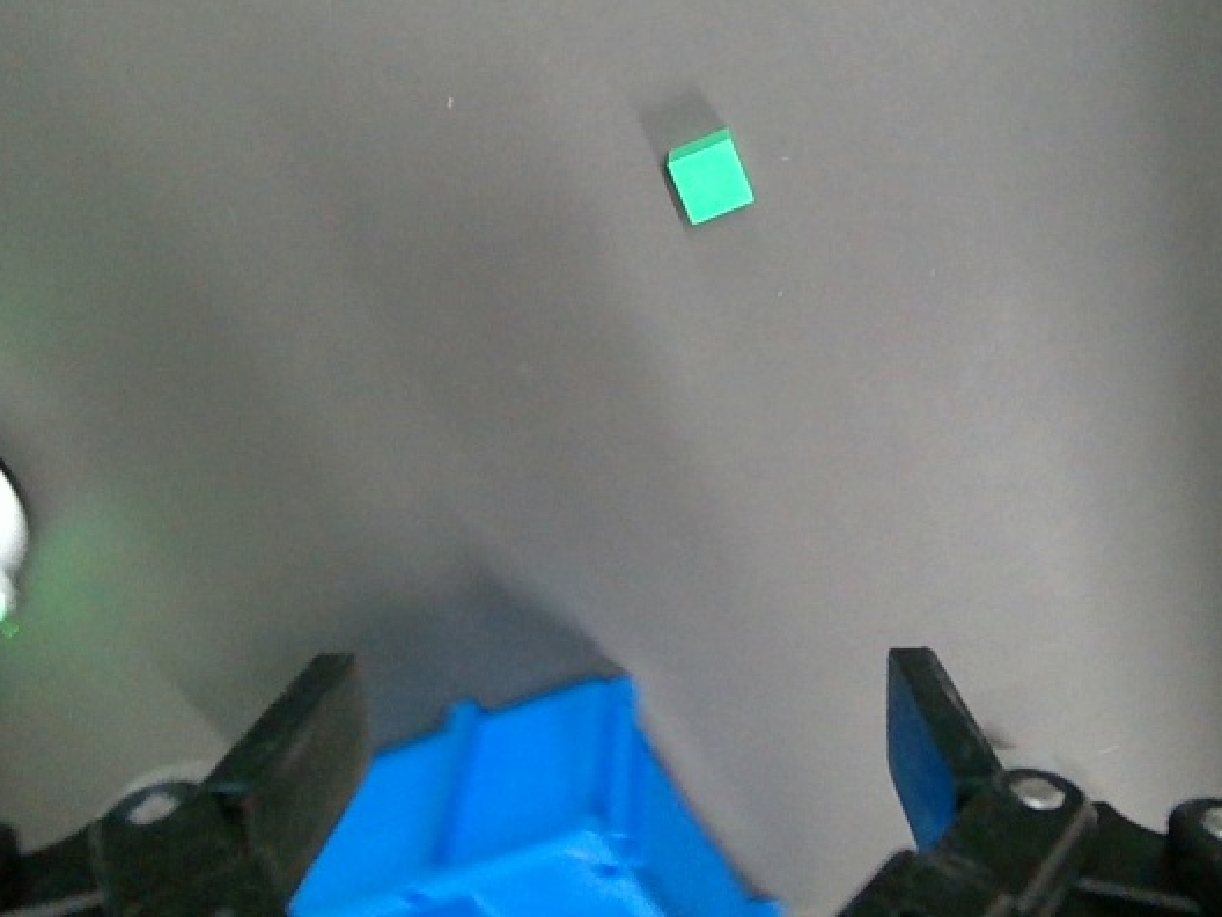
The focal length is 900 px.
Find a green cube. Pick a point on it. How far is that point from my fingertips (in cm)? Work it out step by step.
Where the fingertips would meet: pixel (629, 710), depth ≈ 16.4 cm
Green cube: pixel (707, 170), depth ≈ 46.4 cm
Ahead = object depth - fingertip depth = 46.4 - 16.4 = 30.0 cm
Right of the fingertips ≈ 2.2 cm
Down from the fingertips ≈ -16.6 cm
Total distance = sqrt(ahead^2 + right^2 + down^2) = sqrt(30.0^2 + 2.2^2 + (-16.6)^2) = 34.4 cm
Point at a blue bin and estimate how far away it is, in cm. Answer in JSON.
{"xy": [535, 807], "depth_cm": 54.8}
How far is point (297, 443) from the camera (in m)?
0.569
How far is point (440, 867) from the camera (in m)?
0.529
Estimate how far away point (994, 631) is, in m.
0.630
